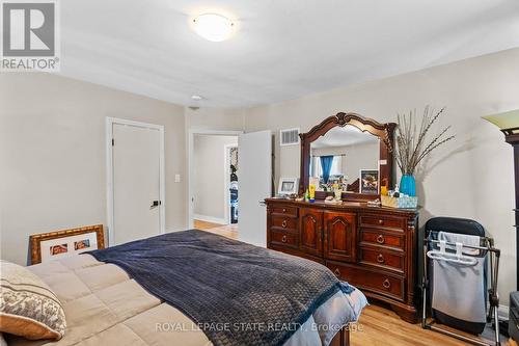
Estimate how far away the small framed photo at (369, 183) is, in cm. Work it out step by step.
Opposite edges: (369, 169), (369, 193)
True span: about 29.2 cm
Apparent span = 193 - 169 = 24 px
Focal length: about 260 px
Distance = focal length * true span / apparent span = 260 * 29.2 / 24 = 316.3 cm
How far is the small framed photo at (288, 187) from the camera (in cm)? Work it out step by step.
Opposite edges: (278, 186), (298, 186)
True span: about 29.2 cm
Apparent span = 298 - 278 = 20 px
Distance = focal length * true span / apparent span = 260 * 29.2 / 20 = 379.6 cm
